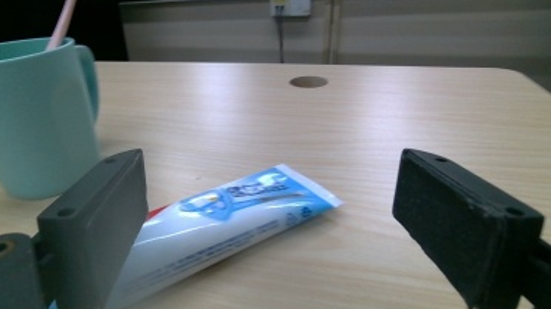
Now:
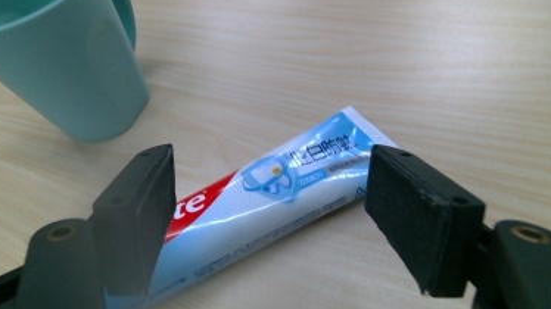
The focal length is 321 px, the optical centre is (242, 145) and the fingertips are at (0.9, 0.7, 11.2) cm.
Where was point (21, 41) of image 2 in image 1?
out of view
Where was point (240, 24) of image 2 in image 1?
[192, 117]
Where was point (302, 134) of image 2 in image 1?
[239, 178]
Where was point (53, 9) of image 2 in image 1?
[31, 58]
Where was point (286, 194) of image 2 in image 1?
[221, 214]
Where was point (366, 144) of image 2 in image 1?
[295, 187]
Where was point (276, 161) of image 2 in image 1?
[213, 192]
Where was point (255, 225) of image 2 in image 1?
[190, 240]
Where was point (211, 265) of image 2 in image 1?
[139, 280]
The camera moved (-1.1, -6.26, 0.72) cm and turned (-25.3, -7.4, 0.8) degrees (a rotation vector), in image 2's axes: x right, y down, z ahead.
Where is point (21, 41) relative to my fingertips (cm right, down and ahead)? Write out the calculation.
Same point in image 1: out of view, so can't triangulate
Depth by eye ≈ 15.8 cm
Right of the camera = (x − centre x) × depth ÷ focal length = (21 − 242) × 15.8 ÷ 321 = -10.9 cm
Down from the camera = (y − centre y) × depth ÷ focal length = (41 − 145) × 15.8 ÷ 321 = -5.1 cm
Offset = (right, down, depth) − fingertips = (-10.9, -5.1, 15.8) − (0.9, 0.7, 11.2) = (-11.8, -5.8, 4.6) cm
Is that point where the fingertips would close? no
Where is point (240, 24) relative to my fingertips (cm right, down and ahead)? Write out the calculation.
Same point in image 1: (192, 117)
Lens distortion: small
Corrected for the turn = (192, 117) rotated by (25.3, 7.4, -0.8) degrees = (229, -41)
Shift in y = -41 − 24 = -65 px
Pixels from centre = -41 − 145 = -186 px
Depth = (focal length × move down − pixels from centre × move ahead) ÷ shift = (321 × (-6.26) − (-186) × 0.72) ÷ (-65) = (-2009.46 − (-133.92)) ÷ (-65) = -1875.54 ÷ (-65) = 28.9 cm
Right of the camera = (x − centre x) × depth ÷ focal length = (240 − 242) × 28.9 ÷ 321 = -0.2 cm
Down from the camera = (y − centre y) × depth ÷ focal length = (24 − 145) × 28.9 ÷ 321 = -10.9 cm
Offset = (right, down, depth) − fingertips = (-0.2, -10.9, 28.9) − (0.9, 0.7, 11.2) = (-1.1, -11.6, 17.7) cm
Is that point where the fingertips would close? no
